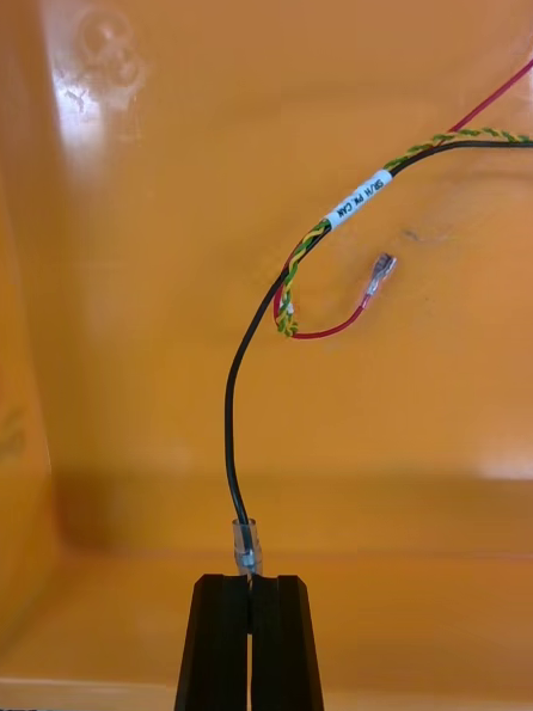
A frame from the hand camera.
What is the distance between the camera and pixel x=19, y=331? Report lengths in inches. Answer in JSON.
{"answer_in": 7.5}
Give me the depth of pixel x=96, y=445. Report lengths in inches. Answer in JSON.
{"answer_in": 8.1}
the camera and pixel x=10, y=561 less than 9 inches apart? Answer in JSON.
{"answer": true}
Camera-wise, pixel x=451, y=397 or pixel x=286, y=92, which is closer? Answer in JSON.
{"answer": "pixel x=286, y=92"}
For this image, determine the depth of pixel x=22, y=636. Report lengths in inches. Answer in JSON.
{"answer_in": 6.9}
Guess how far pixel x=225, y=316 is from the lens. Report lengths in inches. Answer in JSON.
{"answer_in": 7.3}
